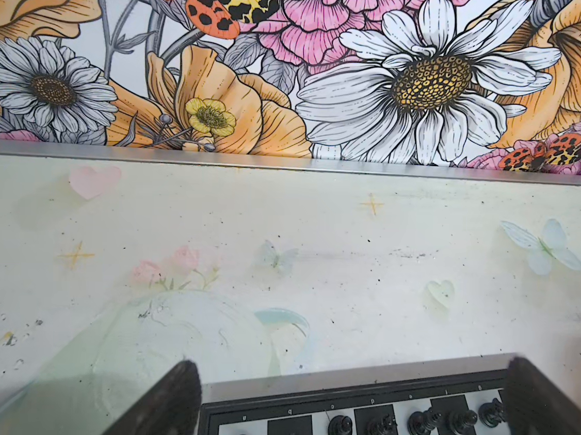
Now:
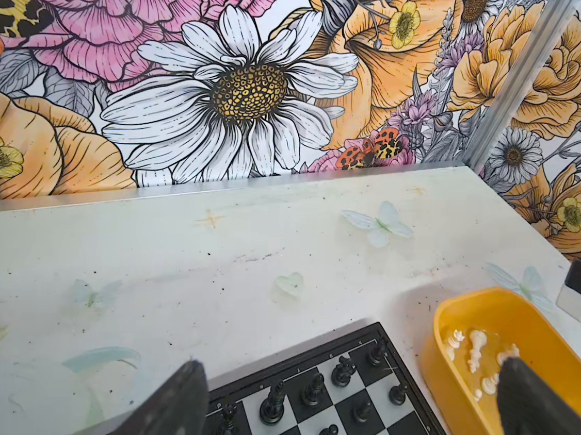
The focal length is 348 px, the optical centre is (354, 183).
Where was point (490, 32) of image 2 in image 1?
out of view
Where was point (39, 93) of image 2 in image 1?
[256, 71]
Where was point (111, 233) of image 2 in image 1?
[292, 201]
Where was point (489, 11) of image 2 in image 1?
out of view
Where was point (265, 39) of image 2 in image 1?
[461, 29]
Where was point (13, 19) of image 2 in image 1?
[250, 7]
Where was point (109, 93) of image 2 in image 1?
[307, 75]
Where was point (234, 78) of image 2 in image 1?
[419, 68]
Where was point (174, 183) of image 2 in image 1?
[341, 159]
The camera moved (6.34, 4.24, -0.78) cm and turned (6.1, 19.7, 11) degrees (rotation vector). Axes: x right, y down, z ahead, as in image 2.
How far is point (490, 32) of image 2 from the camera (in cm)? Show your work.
In image 1: out of view, so can't triangulate
Depth ≈ 64.6 cm
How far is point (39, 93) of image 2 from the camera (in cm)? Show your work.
In image 1: (256, 71)
Lens distortion: small, but non-square pixels can throw off triangulation
Depth ≈ 36.5 cm
